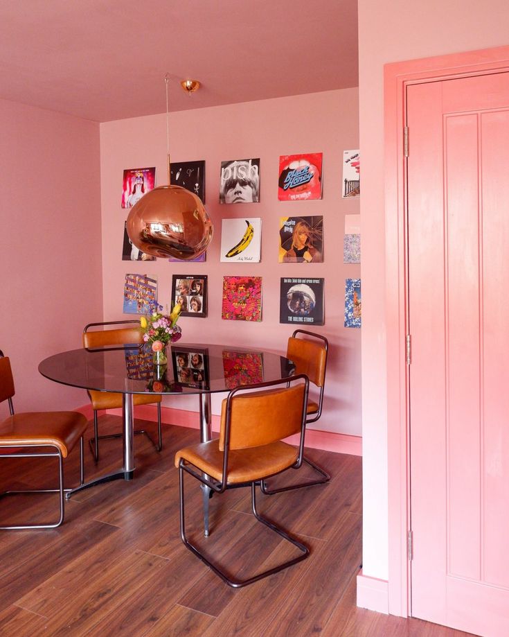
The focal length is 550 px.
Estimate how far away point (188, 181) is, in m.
4.38
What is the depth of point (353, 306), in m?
3.87
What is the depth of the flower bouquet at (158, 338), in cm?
324.4
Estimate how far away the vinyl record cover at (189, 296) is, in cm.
448.8
